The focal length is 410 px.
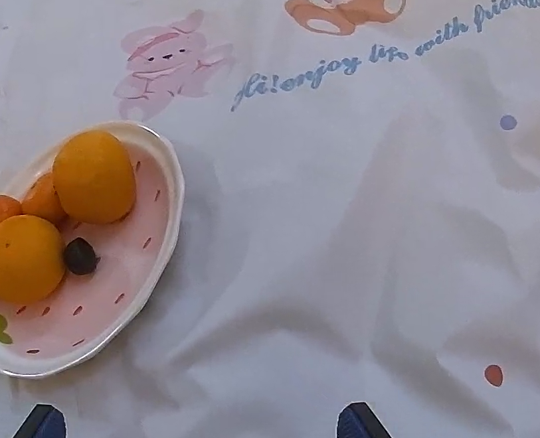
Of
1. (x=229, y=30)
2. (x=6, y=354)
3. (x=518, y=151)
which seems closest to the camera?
(x=518, y=151)

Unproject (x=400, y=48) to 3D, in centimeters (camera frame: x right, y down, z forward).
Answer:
(9.5, -12.3, 26.5)

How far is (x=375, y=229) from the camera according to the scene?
20.3 cm

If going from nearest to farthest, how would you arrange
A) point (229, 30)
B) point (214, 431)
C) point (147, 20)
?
point (214, 431), point (229, 30), point (147, 20)

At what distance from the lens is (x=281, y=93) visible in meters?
0.27

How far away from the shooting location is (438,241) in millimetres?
188

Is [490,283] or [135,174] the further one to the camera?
[135,174]

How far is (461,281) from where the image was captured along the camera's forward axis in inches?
6.85

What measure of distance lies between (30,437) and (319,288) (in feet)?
0.49

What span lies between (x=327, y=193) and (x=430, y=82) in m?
0.11

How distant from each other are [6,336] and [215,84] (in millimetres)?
242

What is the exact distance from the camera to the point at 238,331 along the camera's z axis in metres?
0.20

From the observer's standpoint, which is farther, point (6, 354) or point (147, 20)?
point (147, 20)

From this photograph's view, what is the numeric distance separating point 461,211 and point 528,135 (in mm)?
69

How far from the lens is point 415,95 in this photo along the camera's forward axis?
239mm

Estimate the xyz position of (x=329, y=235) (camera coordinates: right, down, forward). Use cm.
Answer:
(3.0, 0.8, 20.8)

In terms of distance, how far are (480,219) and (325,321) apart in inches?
3.69

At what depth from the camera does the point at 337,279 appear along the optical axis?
0.644 ft

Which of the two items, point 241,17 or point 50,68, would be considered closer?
point 241,17

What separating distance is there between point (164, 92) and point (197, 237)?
0.15m

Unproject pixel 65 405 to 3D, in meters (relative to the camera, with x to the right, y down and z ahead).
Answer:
(-0.122, 0.110, 0.205)

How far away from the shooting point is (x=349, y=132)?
0.24 metres

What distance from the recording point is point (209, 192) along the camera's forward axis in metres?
0.25
